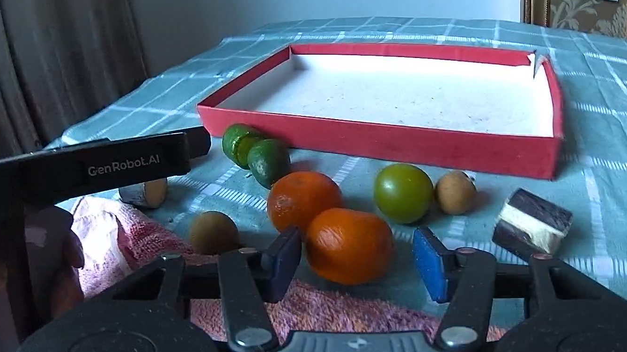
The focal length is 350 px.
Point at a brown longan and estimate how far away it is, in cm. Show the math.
Location: (455, 192)
Edges: (440, 209), (473, 181)
Span in pixels = √((473 - 440)² + (209 - 181)²) = 43 px
Real span ≈ 2.6 cm
Depth = focal length · real span / span in pixels = 350 · 2.6 / 43 = 21.2 cm
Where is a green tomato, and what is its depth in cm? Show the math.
Location: (403, 192)
Edges: (375, 179), (430, 207)
Span in pixels = √((430 - 375)² + (207 - 179)²) = 62 px
Real span ≈ 3.5 cm
Depth = focal length · real span / span in pixels = 350 · 3.5 / 62 = 19.8 cm
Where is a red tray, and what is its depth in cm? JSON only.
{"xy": [384, 142], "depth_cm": 25.0}
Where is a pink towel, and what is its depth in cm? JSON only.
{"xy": [126, 240], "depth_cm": 17.1}
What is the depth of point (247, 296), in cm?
7.0
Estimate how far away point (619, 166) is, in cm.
21.9
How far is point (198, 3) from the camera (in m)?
0.955
